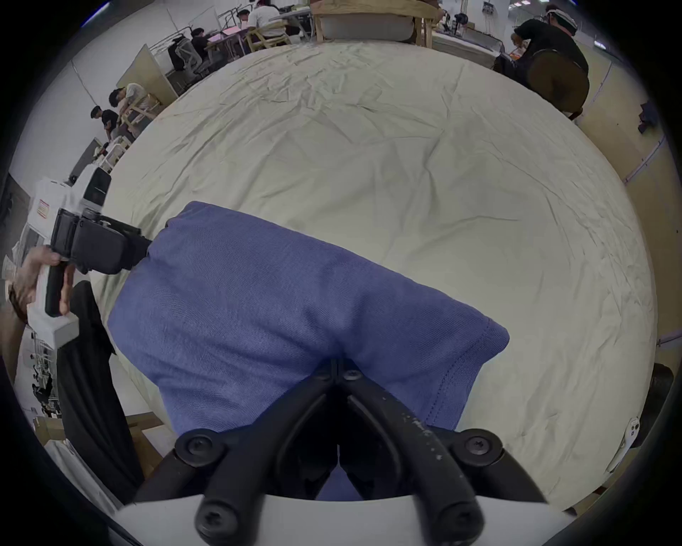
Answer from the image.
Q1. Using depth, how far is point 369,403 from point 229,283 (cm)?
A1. approx. 9.9 centimeters

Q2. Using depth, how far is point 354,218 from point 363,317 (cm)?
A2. approx. 7.9 centimeters

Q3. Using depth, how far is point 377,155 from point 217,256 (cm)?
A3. approx. 16.0 centimeters

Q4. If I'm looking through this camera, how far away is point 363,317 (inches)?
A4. approx. 4.0 inches

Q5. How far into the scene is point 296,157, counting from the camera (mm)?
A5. approx. 177 millimeters

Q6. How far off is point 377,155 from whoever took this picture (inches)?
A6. approx. 6.6 inches

